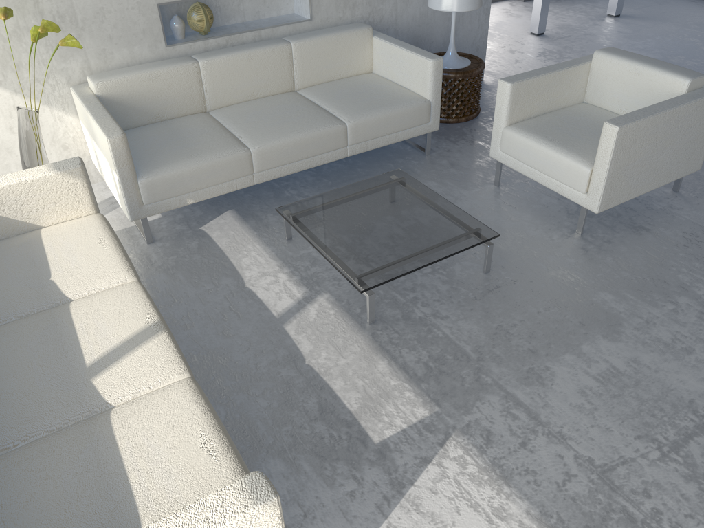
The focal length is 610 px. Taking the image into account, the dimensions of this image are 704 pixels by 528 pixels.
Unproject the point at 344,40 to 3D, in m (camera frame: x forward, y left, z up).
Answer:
(3.72, 0.04, 1.37)

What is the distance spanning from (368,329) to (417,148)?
1691 mm

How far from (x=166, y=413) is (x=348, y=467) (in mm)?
626

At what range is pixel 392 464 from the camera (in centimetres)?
197

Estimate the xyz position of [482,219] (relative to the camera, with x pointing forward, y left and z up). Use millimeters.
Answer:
(3155, -674, 229)

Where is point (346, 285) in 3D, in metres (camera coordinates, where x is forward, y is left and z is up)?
(2.74, 0.02, -0.10)

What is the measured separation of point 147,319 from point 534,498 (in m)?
1.35

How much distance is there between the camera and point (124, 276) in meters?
2.22

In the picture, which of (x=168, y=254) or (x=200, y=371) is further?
(x=168, y=254)

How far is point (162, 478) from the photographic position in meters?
1.51

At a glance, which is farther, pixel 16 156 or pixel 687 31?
pixel 687 31

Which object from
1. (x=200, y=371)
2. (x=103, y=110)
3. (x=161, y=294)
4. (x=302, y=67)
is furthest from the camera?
(x=302, y=67)

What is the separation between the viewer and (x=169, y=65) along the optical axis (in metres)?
3.26

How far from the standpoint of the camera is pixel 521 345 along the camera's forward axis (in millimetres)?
2400

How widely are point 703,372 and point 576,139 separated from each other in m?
1.28

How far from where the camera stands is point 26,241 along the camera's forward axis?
2404 mm

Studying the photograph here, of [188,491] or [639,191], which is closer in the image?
[188,491]

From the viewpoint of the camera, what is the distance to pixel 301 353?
2396mm

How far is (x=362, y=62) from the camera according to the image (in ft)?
12.7

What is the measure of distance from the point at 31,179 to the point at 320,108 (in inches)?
63.7

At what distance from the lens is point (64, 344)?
1.92m

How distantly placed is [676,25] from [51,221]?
5.91 meters

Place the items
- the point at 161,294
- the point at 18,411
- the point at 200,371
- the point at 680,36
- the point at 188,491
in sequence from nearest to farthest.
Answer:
the point at 188,491 < the point at 18,411 < the point at 200,371 < the point at 161,294 < the point at 680,36
